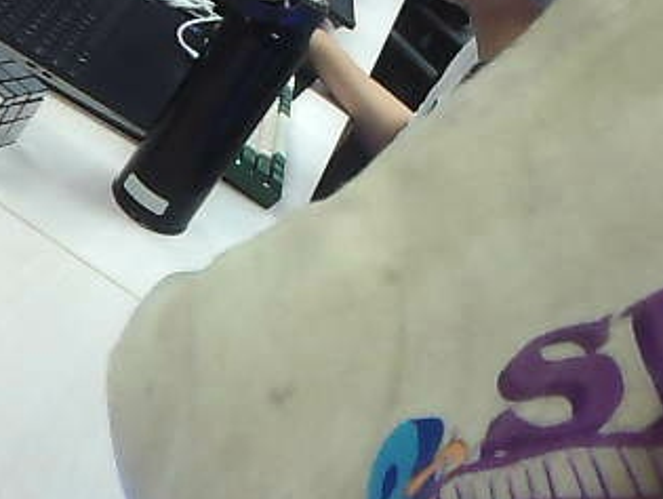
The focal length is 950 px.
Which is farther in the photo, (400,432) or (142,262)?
(142,262)

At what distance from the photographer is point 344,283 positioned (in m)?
0.185

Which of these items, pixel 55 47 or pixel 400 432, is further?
pixel 55 47

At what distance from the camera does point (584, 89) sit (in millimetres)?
178

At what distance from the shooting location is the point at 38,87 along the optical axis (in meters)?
0.775

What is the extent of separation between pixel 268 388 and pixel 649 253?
7.4 cm

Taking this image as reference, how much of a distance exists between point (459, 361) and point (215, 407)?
0.053 meters

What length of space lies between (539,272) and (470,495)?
42 millimetres

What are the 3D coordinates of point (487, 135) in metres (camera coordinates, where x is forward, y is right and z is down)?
(0.185, 0.030, -0.022)

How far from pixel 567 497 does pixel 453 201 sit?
0.071m

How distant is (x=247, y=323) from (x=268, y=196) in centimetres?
80.5

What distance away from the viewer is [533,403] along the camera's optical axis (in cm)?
13.8

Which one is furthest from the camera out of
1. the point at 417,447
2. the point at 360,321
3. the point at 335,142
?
the point at 335,142

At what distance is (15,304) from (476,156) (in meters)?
0.527

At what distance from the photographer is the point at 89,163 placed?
84.4cm

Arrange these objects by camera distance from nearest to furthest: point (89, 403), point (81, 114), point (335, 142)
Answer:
point (89, 403) < point (81, 114) < point (335, 142)

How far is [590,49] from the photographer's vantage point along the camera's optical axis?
182 mm

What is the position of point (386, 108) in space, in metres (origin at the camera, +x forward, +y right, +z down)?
(1.372, 0.079, -0.205)

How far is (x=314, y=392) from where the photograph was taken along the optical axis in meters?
0.176

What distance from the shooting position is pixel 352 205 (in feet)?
0.643

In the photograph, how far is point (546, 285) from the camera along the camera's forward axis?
156 millimetres

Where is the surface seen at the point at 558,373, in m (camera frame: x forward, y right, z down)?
(0.138, 0.033, 0.018)

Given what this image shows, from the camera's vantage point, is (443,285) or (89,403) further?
(89,403)
